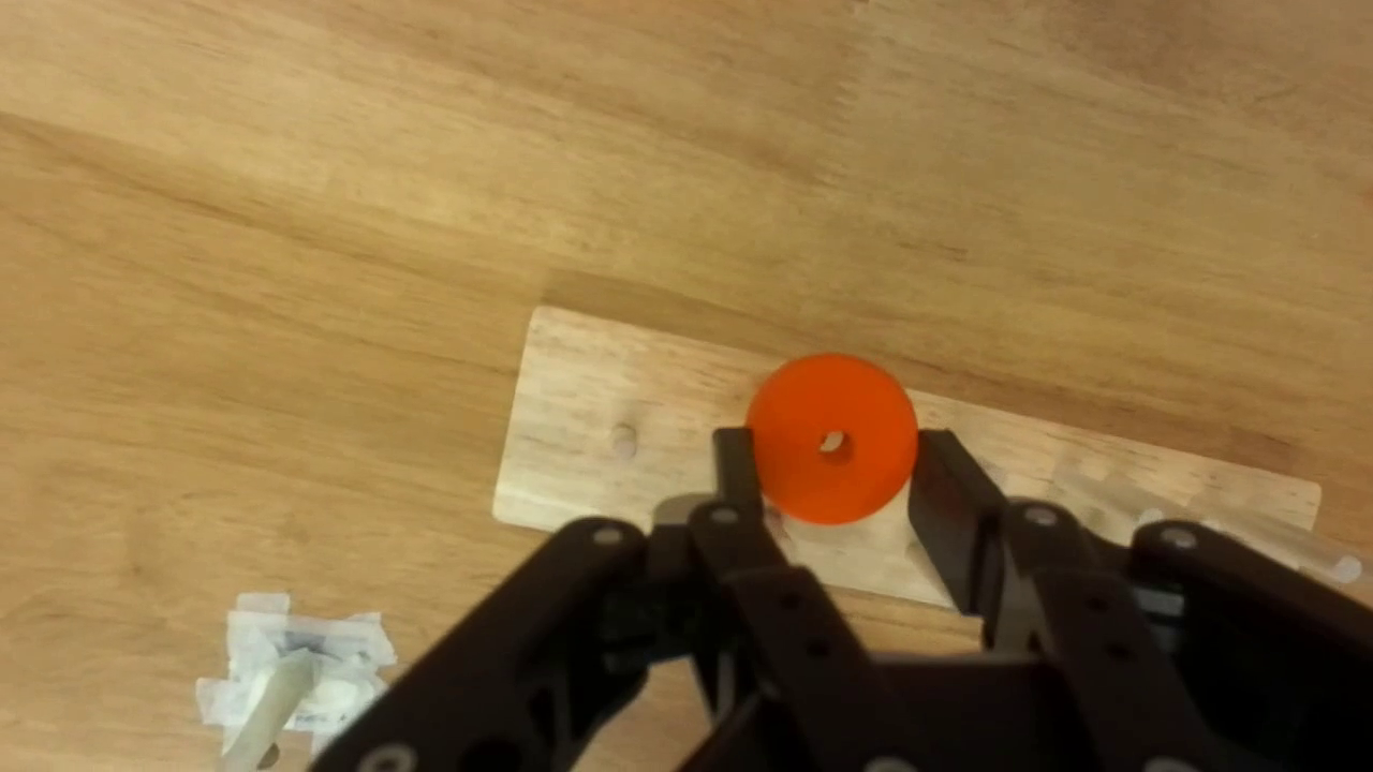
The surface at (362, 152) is 0.0 centimetres above the work surface.
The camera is 19.7 centimetres above the work surface.
